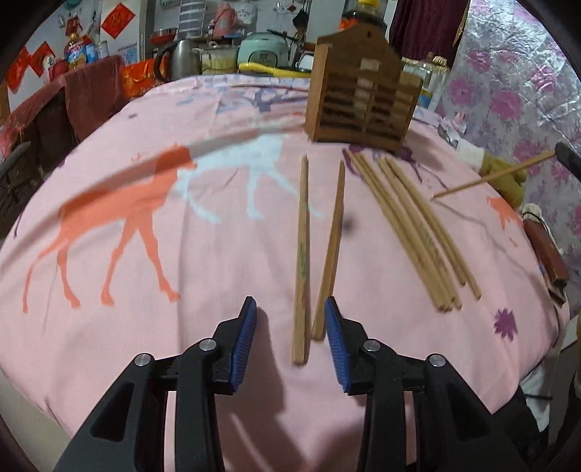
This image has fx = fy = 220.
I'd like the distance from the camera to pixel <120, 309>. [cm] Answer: approx. 10.8 cm
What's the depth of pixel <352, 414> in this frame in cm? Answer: approx. 9.3 cm
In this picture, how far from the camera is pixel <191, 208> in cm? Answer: approx. 17.0 cm
